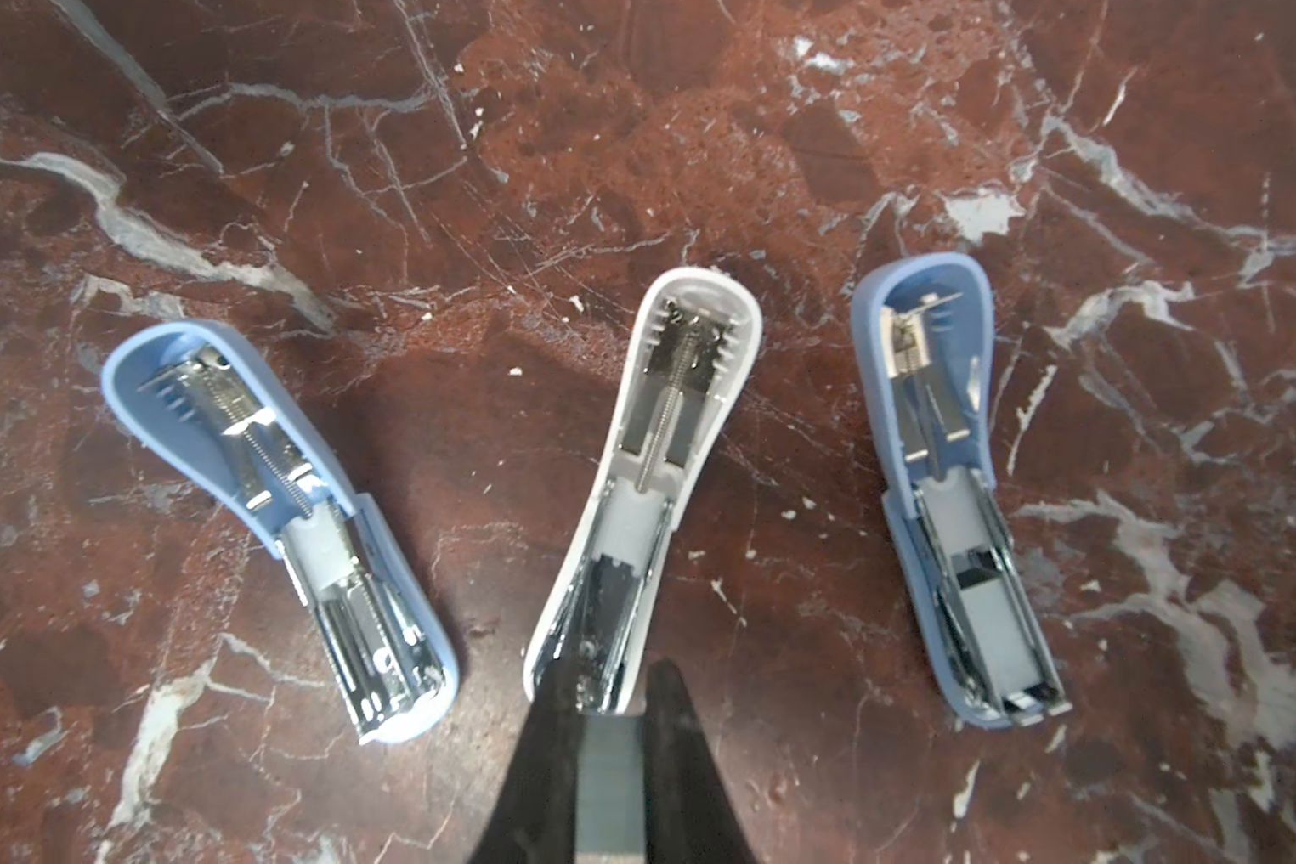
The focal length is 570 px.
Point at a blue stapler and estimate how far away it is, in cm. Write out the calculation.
Pixel: (196, 394)
Opposite edges: (149, 329), (439, 718)
Apparent span = sqrt((439 - 149)^2 + (718 - 329)^2) = 485 px
Real span: about 11.0 cm
Distance = focal length * real span / apparent span = 570 * 11.0 / 485 = 12.9 cm
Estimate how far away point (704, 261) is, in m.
0.169
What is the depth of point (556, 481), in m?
0.161
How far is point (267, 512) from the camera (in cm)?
14.4
